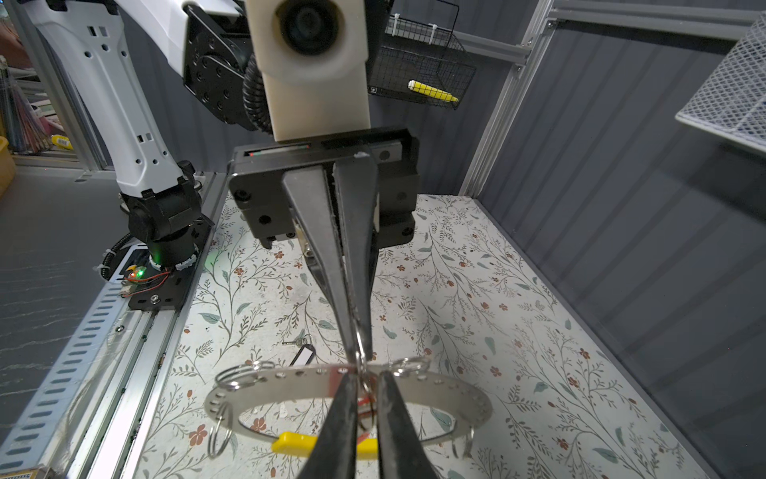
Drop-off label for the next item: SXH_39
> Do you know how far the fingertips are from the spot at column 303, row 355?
33.0 centimetres
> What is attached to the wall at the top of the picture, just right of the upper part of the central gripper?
It is a black wire basket.
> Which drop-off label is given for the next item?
SXH_39
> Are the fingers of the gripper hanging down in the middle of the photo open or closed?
Closed or nearly closed
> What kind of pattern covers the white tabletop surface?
Leafy vines and flowers
